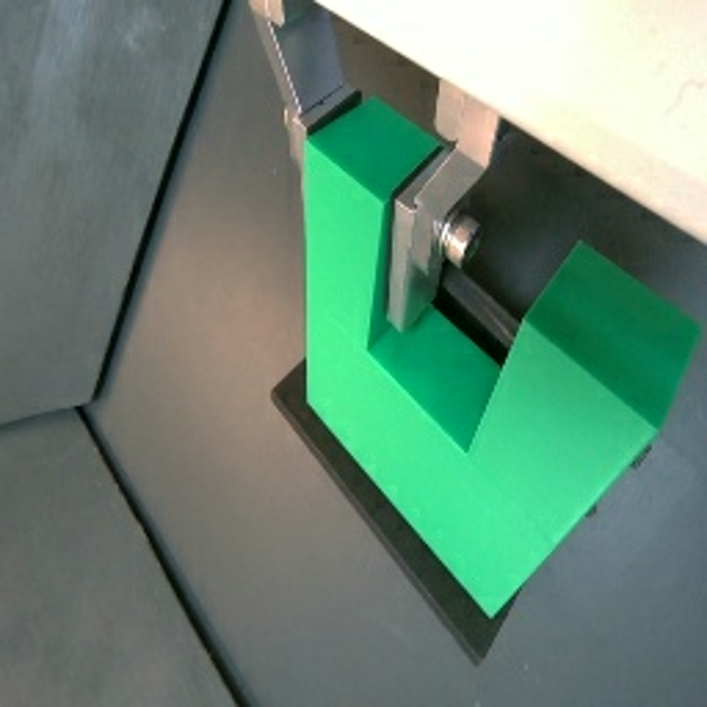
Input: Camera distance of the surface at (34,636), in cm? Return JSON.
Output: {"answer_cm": 26.8}
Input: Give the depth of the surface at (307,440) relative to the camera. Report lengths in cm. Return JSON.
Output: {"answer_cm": 19.3}
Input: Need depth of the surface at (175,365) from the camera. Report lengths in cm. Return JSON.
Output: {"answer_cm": 28.6}
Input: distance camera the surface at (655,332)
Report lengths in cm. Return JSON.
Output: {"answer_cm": 9.4}
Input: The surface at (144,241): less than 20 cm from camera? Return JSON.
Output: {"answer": false}
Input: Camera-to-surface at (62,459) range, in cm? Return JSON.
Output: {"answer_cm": 31.7}
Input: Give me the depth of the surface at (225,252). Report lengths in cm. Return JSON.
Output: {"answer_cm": 26.2}
